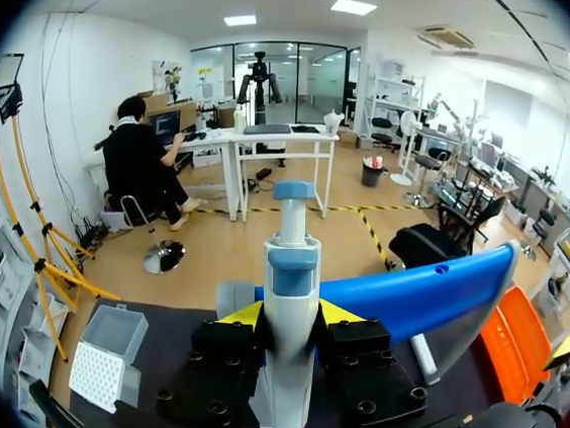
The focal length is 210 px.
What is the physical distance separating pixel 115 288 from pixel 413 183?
11.579ft

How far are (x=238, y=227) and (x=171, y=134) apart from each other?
1.00 meters

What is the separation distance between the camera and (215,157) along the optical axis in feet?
9.74

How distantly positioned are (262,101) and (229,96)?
3.06m

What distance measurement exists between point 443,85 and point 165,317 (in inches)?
234.16

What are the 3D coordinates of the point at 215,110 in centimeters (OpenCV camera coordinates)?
(-121.0, -181.0, 331.1)

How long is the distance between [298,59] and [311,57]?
345 millimetres

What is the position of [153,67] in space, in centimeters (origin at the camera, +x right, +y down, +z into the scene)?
(-232.7, -261.0, 257.8)

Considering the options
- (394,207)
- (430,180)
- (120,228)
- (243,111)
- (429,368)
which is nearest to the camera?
(429,368)

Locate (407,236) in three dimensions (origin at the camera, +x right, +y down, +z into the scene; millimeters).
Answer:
(593, 103, 914)

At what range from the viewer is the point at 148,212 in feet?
3.69

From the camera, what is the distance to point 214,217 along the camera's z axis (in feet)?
6.27

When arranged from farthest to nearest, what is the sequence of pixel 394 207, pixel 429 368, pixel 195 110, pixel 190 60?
pixel 190 60
pixel 195 110
pixel 394 207
pixel 429 368

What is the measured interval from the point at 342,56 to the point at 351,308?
6099 mm

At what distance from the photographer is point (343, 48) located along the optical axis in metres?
4.18

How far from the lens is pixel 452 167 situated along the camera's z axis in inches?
105.67

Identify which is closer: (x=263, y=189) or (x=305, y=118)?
(x=263, y=189)

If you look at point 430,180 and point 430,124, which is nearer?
point 430,180

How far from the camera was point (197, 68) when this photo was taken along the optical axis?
14.075ft

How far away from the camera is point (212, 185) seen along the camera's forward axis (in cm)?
223.9

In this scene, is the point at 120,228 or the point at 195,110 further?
the point at 195,110

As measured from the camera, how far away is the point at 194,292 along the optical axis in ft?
4.05

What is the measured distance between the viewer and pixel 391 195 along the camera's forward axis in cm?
230.1
